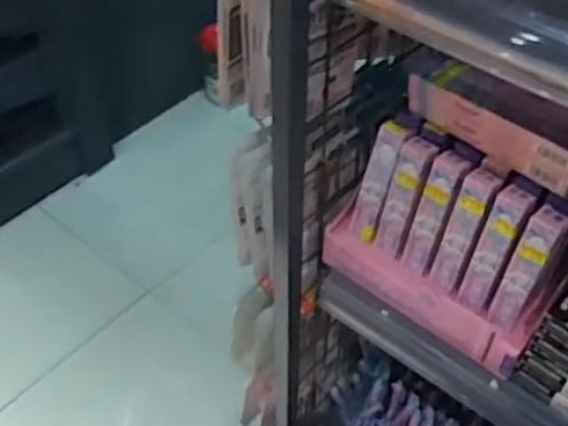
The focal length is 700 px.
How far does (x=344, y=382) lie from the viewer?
2.991 feet

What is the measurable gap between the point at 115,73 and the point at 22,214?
47.1 centimetres

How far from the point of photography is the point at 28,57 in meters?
1.766

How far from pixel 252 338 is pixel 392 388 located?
0.182m

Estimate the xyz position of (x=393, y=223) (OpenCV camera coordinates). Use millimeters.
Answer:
(102, 10, 645)

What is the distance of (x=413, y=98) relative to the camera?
24.00 inches

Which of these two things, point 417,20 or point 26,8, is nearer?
point 417,20

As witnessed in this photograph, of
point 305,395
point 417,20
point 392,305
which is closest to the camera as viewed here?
point 417,20

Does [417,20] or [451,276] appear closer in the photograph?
[417,20]

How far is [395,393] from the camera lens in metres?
0.853

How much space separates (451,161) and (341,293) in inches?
7.49

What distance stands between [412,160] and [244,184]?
16.8 cm

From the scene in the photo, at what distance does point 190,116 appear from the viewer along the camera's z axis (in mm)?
2241

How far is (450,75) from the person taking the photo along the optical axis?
1.928ft

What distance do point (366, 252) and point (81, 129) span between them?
1471mm

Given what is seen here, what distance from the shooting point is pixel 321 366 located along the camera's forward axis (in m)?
0.934

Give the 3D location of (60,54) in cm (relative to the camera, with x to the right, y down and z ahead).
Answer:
(-58.2, -41.2, 184.3)

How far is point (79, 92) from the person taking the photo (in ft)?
6.339

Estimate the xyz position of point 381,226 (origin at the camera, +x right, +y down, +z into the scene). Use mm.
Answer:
(92, 13, 658)

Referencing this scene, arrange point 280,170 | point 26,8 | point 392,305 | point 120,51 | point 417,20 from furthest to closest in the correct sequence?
point 120,51 → point 26,8 → point 392,305 → point 280,170 → point 417,20

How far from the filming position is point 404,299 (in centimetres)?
65.1

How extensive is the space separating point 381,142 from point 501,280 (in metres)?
0.158
